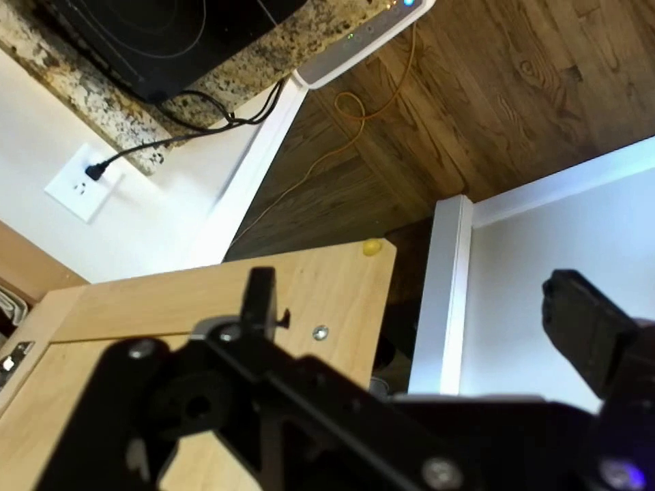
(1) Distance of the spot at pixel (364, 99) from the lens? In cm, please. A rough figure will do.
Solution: 188
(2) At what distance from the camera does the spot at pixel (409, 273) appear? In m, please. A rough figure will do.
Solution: 2.13
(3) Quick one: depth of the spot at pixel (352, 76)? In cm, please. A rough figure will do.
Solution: 183
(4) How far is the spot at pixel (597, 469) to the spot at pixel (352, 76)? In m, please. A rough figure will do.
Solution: 1.87
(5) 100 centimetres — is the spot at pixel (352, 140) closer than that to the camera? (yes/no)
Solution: No.
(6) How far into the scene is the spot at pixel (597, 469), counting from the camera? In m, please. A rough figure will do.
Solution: 0.07
